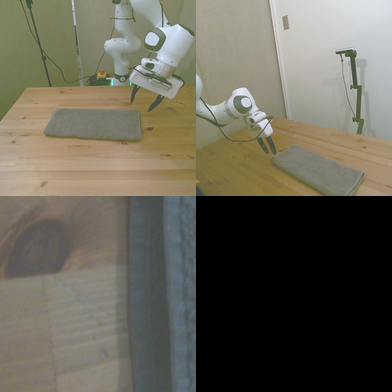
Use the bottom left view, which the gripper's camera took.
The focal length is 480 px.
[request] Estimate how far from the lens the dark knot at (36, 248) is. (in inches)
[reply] 7.3
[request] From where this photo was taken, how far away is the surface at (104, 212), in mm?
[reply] 195
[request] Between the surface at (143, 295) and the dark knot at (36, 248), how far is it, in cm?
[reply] 4.6
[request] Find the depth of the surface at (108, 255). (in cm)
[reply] 19.3
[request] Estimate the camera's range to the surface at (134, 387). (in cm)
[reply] 19.1
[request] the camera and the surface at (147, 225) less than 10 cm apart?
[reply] no
